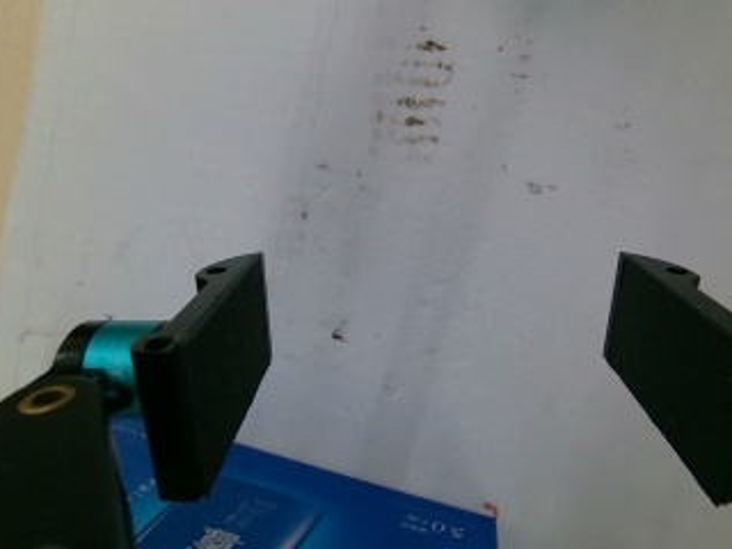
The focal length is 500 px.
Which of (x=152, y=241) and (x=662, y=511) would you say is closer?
(x=662, y=511)

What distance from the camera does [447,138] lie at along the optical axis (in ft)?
0.941

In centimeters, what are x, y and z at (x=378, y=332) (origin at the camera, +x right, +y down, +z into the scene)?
(0.8, 3.5, 29.5)

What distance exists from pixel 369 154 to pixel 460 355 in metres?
0.131

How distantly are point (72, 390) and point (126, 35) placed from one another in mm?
331

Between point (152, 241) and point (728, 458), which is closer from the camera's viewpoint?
point (728, 458)

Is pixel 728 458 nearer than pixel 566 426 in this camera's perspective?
Yes

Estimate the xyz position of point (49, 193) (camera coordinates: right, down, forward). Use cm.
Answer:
(-21.1, -5.4, 34.1)

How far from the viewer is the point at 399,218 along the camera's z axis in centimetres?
29.2

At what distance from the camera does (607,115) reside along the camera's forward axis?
0.881 ft

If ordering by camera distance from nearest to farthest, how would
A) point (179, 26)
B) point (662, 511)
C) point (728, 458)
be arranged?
1. point (728, 458)
2. point (662, 511)
3. point (179, 26)

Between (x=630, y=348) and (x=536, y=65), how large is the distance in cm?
22.6

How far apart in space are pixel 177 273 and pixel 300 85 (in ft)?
0.463

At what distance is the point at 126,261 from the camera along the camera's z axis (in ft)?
1.081

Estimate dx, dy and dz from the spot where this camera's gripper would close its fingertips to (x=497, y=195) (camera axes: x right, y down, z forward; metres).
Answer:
(0.059, -0.052, 0.169)

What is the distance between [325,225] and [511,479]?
7.23 inches

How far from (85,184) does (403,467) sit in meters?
0.274

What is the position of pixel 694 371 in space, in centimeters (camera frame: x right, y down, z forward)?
(5.4, 1.6, 7.8)

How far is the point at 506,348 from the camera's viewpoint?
280 mm

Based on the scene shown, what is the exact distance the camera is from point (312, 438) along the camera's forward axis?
0.304 meters

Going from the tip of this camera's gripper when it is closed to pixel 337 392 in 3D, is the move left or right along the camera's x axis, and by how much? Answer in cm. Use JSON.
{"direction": "left", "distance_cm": 3.4}

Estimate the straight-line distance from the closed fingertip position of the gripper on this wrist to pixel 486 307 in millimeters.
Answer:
179

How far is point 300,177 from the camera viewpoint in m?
0.305

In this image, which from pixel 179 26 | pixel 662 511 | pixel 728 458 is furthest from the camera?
pixel 179 26

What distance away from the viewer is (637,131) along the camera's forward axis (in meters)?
0.265

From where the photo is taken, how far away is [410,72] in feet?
0.955

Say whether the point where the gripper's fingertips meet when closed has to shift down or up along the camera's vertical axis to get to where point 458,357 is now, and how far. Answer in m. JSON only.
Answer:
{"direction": "down", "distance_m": 0.042}
